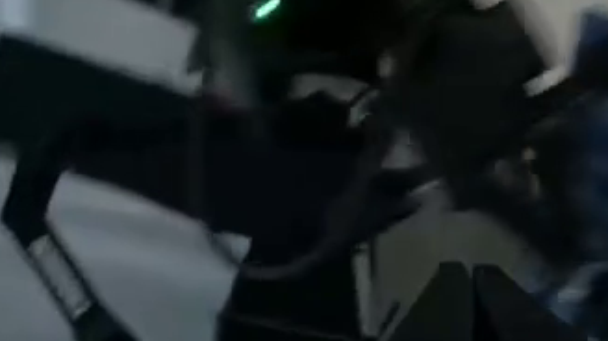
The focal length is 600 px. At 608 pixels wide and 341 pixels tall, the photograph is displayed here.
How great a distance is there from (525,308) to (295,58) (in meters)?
0.206

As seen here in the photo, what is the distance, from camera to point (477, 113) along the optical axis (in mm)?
252

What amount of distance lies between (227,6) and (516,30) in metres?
0.121

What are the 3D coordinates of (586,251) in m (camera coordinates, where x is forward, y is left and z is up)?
(0.272, -0.136, -0.039)

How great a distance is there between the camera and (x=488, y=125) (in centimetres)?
25.2

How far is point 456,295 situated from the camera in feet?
0.285

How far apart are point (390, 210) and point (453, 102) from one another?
64 millimetres

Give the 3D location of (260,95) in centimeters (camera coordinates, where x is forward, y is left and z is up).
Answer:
(27.1, 1.8, 3.3)

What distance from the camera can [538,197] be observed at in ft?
0.865

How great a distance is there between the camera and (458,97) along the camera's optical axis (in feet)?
0.832

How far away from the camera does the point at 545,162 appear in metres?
0.257

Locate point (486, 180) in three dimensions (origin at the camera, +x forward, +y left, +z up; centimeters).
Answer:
(26.1, -8.2, -0.5)

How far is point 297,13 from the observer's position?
0.267 meters

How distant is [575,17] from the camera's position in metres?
0.398

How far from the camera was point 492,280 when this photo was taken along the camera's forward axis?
91 mm
